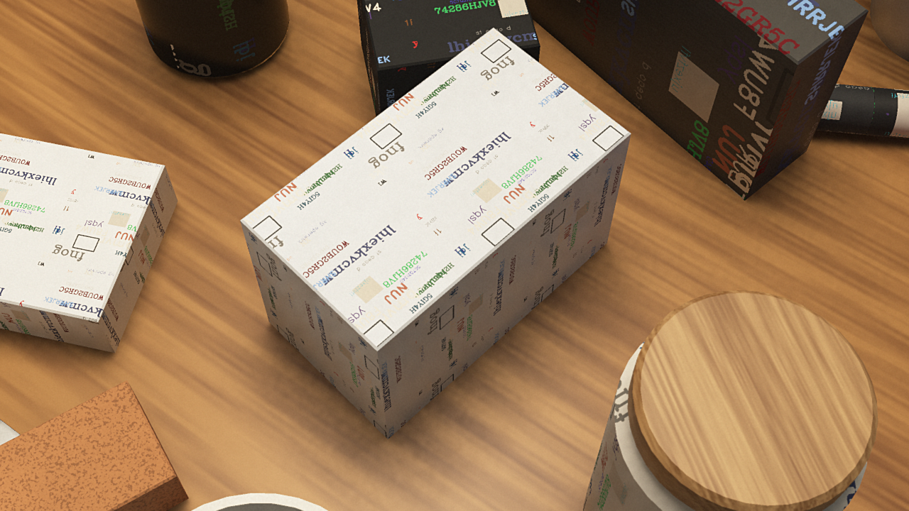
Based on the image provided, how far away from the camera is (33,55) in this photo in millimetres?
553

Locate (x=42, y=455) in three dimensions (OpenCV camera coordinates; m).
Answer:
(-0.148, 0.072, 0.427)

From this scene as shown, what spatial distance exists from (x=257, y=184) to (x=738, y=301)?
9.57 inches

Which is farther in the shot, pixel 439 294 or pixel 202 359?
pixel 202 359

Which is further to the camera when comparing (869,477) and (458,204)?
(869,477)

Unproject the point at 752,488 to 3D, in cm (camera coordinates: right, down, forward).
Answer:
(8.0, 6.2, 31.8)

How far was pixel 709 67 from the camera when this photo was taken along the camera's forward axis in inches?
18.76

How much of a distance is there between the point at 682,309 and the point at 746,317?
1.8cm

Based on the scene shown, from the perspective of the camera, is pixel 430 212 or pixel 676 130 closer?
pixel 430 212

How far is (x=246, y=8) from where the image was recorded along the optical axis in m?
0.512

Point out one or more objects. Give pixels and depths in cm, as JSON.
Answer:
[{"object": "box", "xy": [437, 227], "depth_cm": 41.3}, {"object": "jar", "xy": [737, 413], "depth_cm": 32.9}]

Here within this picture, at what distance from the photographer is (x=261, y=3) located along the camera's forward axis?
0.518 metres

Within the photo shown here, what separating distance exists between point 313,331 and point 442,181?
0.074 metres

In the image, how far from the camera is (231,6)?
50.6cm

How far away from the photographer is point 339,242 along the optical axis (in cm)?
41.0

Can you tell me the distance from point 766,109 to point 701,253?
0.069 meters

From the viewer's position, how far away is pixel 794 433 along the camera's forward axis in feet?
1.071

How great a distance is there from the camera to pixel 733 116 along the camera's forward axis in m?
0.483
